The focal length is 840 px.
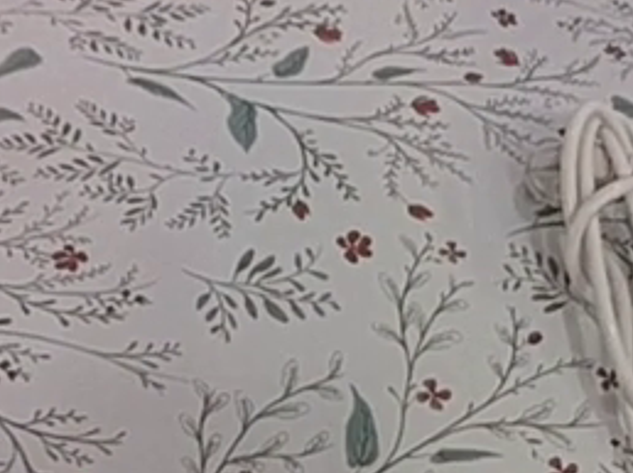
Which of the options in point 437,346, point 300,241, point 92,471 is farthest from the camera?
point 300,241

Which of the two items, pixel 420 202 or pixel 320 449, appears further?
pixel 420 202

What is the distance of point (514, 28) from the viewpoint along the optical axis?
0.498 meters

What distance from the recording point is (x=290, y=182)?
1.302 feet

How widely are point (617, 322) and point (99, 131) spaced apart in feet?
0.846

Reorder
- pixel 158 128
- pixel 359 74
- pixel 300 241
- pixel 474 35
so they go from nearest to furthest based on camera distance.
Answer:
1. pixel 300 241
2. pixel 158 128
3. pixel 359 74
4. pixel 474 35

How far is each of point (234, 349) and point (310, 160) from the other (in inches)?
4.38

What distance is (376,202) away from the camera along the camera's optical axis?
0.397 m

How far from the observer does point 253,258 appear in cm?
36.9

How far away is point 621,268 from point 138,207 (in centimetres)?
23.2

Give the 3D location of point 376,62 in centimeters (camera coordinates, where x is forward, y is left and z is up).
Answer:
(46.0, -3.2, 9.7)

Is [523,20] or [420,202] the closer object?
[420,202]

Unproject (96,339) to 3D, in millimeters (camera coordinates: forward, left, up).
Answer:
(334, 90, -41)

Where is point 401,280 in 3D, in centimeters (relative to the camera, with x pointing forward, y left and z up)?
(37.1, -3.8, -2.0)

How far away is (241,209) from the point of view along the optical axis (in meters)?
0.384

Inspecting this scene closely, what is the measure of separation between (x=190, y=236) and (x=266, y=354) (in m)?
0.067

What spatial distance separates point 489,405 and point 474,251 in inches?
3.18

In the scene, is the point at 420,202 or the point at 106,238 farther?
the point at 420,202

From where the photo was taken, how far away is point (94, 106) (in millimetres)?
413

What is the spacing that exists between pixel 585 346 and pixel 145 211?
20.8 centimetres

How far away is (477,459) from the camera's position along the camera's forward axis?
1.058 feet

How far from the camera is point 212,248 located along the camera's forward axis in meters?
0.369

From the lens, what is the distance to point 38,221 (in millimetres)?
366
